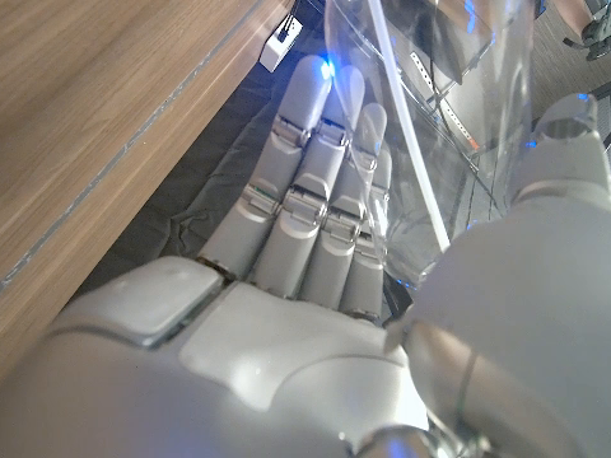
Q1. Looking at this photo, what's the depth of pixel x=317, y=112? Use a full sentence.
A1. From the lens, pixel x=317, y=112 is about 11 centimeters away.

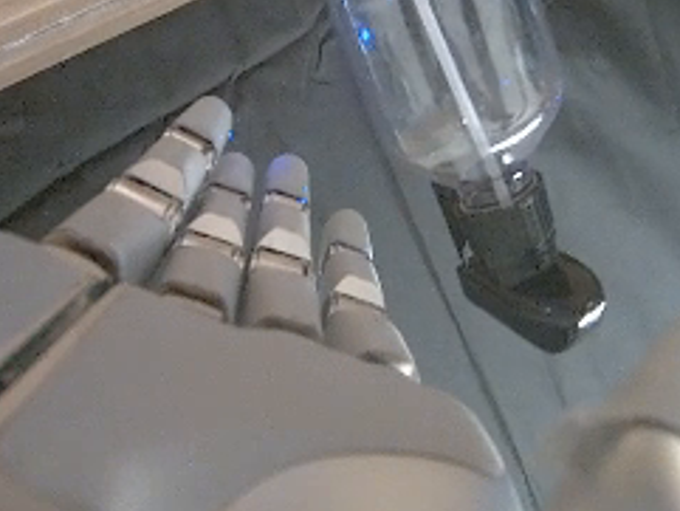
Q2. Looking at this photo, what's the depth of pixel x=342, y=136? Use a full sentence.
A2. From the lens, pixel x=342, y=136 is about 70 centimeters away.

